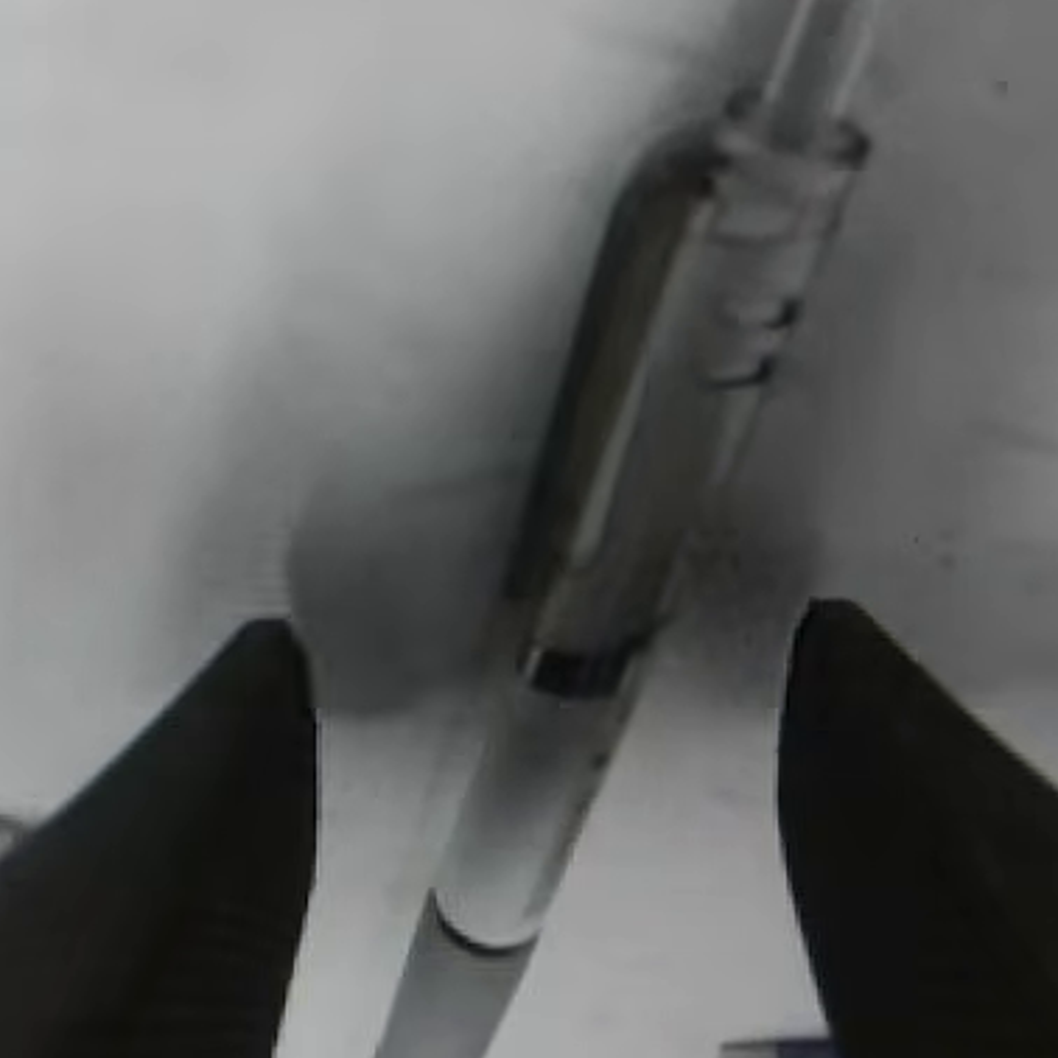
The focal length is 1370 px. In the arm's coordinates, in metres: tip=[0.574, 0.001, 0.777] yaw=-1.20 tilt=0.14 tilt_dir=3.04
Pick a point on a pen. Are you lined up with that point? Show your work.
Pen: at (631, 572)
Going straight down, the gripper lands at: (554, 685)
Error right in the picture ≈ 0.006 m
Error up in the picture ≈ 0.014 m
Picture right, in the arm's axes = (cos(yaw), sin(yaw)) = (cos(-1.20), sin(-1.20)) = (0.362, -0.932)
Picture up, in the arm's axes = (-sin(yaw), cos(yaw)) = (0.932, 0.362)
Move = error right × picture right + error up × picture up = 0.006 × (0.362, -0.932) + 0.014 × (0.932, 0.362) = (0.015, -0.001) m
Goal = tip + move = (0.574, 0.001) + (0.015, -0.001) = (0.589, 0.000) m
Distance to move = √(0.015² + (-0.001)²) = 0.015 m
Lined up (within 0.02 m)? 0.015 < 0.02, so yes
